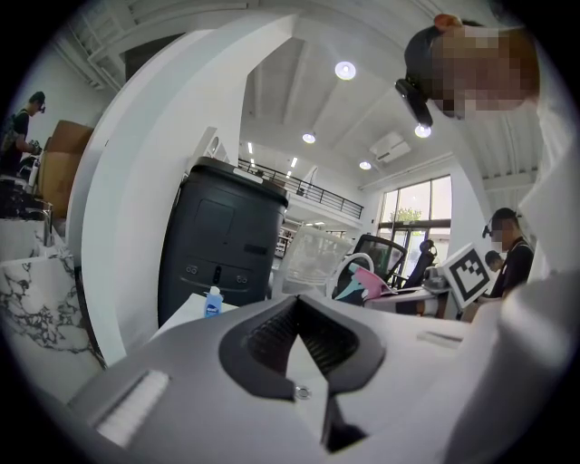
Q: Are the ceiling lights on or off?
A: They are on.
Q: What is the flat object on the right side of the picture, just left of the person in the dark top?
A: It is a white board or panel with a black-and-white square marker pattern on it.
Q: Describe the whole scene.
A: This is a fisheye view of a bright, white indoor space with a high ceiling, tall windows and a railed upper level. A gripper fills the foreground, with a large dark plastic container or case and some chairs beyond it. Several people are around the room, including one close to the camera at the upper right whose face is blurred.
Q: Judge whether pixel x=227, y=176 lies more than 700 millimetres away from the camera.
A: No
